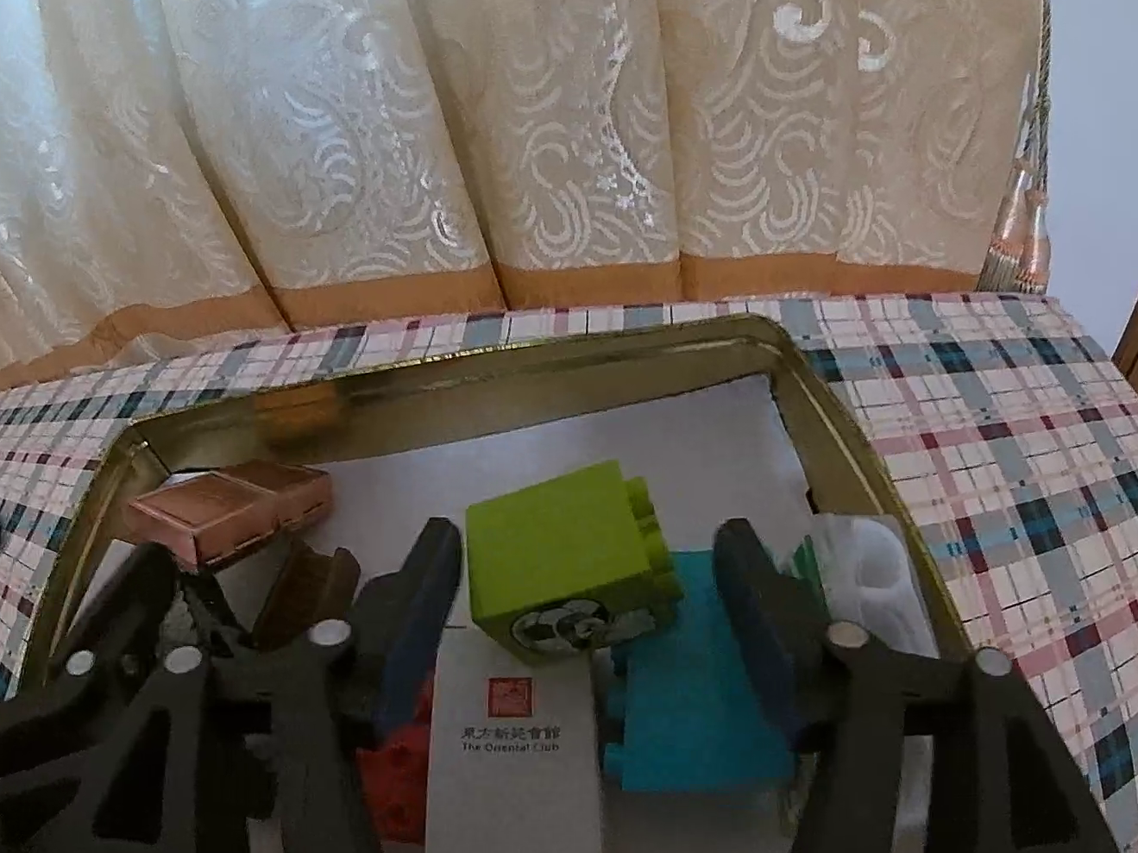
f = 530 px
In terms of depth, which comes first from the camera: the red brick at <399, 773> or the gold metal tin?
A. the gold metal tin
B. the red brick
B
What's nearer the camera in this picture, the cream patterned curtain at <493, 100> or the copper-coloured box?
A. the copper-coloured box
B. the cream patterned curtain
A
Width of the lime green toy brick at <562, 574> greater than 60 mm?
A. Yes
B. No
B
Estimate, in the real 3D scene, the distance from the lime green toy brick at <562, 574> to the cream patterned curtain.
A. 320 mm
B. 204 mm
B
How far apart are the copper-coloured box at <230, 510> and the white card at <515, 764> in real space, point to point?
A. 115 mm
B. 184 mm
A
